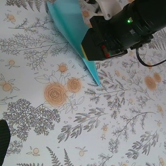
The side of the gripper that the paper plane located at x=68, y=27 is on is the left.
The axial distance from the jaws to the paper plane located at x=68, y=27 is 29.0 centimetres.
